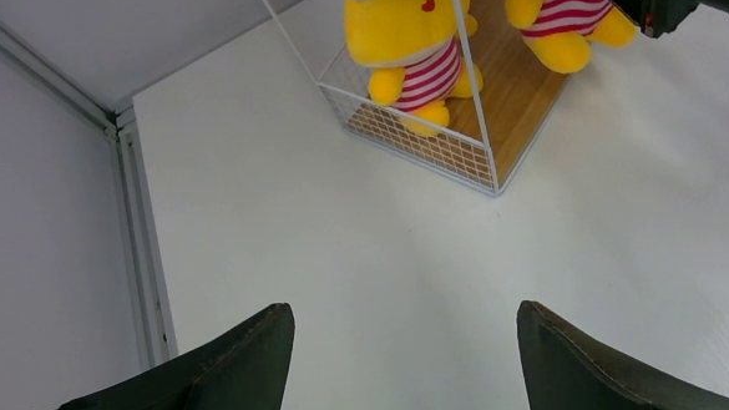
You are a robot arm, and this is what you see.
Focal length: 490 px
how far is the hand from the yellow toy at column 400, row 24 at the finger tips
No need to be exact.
Roughly 300 millimetres.
